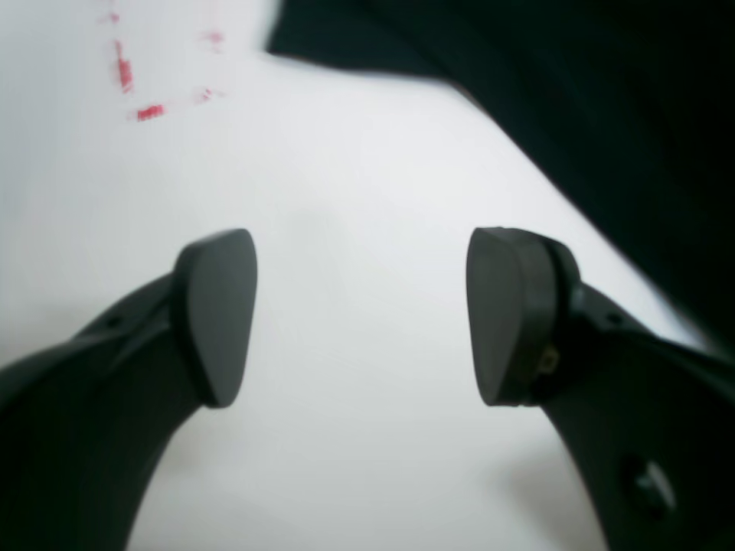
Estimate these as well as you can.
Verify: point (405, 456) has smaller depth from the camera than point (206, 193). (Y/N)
Y
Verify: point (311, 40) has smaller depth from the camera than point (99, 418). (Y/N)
N
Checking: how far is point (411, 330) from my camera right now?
243 mm
